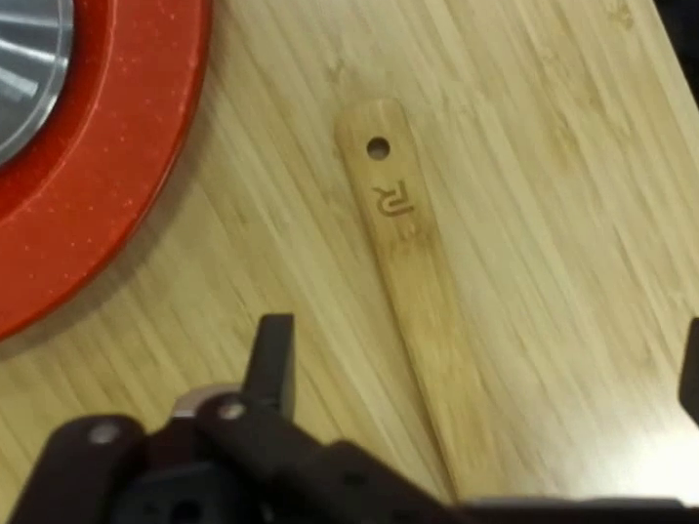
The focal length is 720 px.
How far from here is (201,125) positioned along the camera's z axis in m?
0.254

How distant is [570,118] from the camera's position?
0.255 m

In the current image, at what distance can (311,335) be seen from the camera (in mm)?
269

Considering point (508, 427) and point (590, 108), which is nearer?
point (590, 108)

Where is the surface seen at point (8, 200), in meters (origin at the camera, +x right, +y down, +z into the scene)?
(-0.118, -0.021, 0.251)

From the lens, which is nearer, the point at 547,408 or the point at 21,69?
the point at 21,69

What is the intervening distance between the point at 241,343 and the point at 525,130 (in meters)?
0.131

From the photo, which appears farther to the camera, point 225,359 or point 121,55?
point 225,359

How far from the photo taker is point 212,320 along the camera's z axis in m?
0.267

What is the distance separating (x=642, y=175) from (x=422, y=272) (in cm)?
8.8

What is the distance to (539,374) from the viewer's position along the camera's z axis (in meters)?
0.274

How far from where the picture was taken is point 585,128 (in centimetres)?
25.6

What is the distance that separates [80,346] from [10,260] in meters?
0.043

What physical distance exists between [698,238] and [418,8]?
13.3 cm

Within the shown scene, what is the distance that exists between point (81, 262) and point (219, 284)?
1.93 inches

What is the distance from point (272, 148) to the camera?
25.5 centimetres

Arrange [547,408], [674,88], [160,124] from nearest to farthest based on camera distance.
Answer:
[160,124] < [674,88] < [547,408]

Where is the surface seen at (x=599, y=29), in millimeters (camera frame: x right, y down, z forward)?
(88, -82, 249)

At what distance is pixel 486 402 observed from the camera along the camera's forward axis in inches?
10.68

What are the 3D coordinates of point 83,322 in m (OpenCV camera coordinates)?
(-0.098, 0.022, 0.267)

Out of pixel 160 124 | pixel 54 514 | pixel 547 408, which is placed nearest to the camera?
pixel 54 514

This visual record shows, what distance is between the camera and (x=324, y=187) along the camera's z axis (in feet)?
0.849

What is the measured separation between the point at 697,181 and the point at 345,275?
0.438 ft
